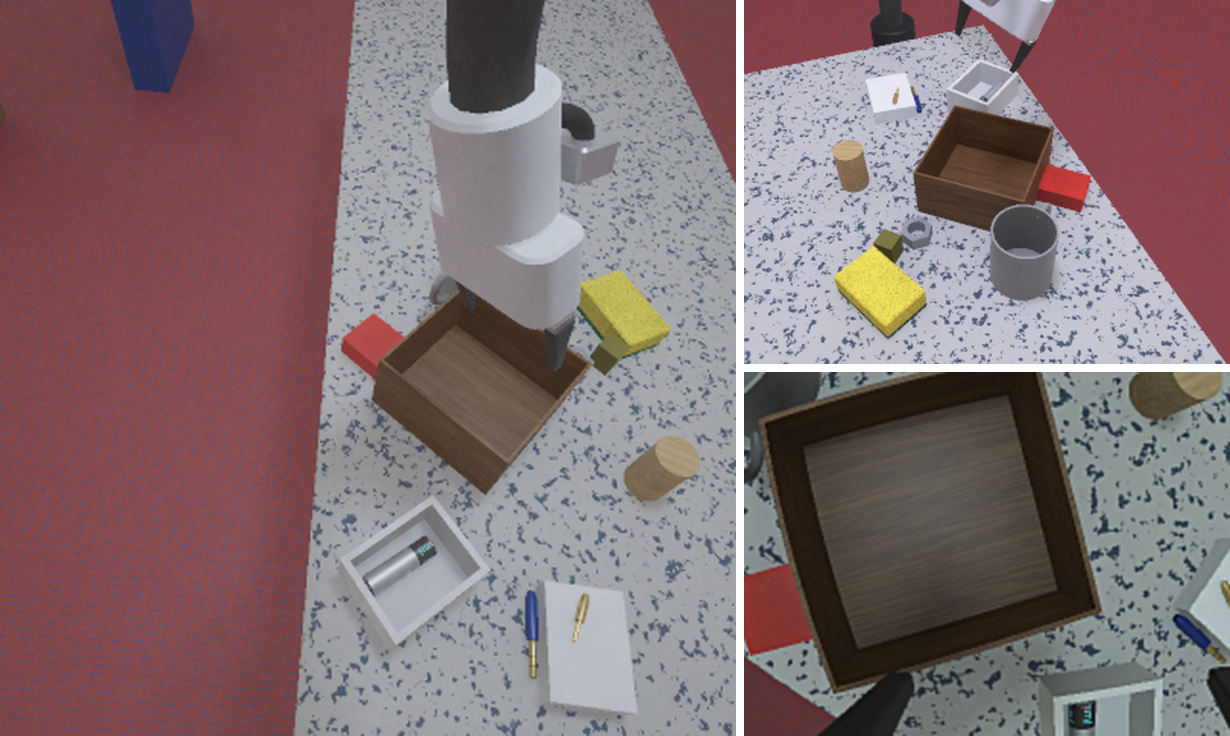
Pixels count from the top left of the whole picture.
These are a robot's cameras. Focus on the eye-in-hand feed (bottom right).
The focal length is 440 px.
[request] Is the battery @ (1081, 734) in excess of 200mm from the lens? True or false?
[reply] true
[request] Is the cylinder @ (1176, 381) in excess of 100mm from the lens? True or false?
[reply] true
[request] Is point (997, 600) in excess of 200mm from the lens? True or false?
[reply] true
